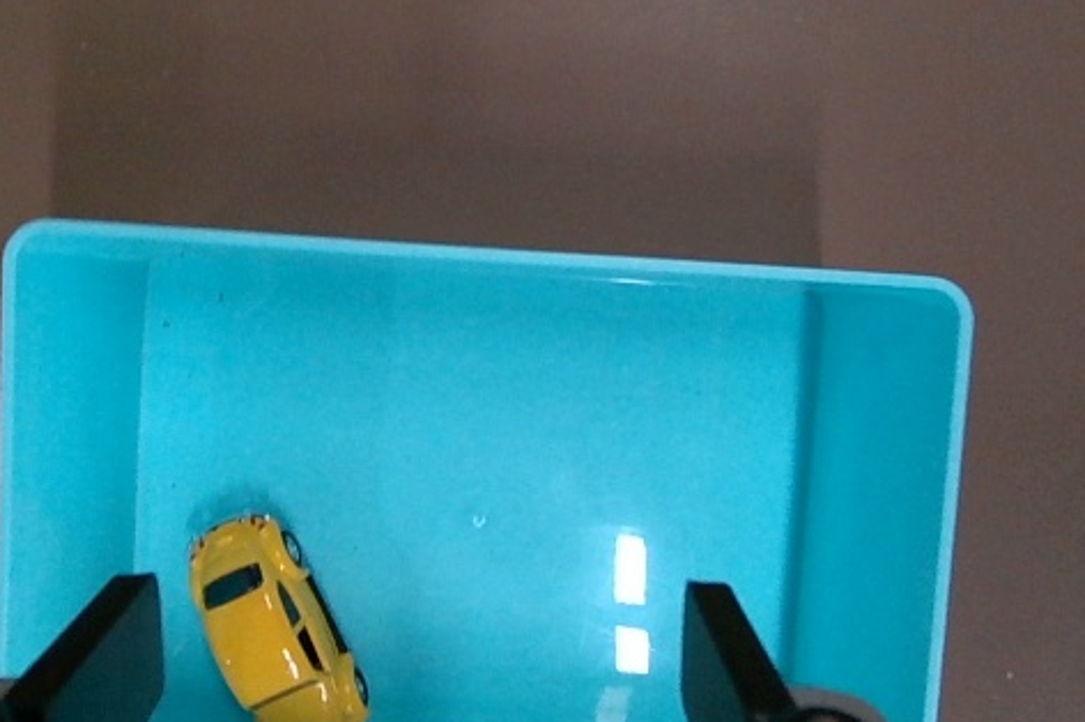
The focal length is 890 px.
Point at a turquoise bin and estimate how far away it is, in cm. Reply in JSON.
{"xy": [506, 444], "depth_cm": 39.6}
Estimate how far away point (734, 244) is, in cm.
39.3
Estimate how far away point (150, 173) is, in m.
0.39
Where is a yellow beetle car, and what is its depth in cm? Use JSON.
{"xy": [281, 651], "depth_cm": 35.9}
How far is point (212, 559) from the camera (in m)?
0.37
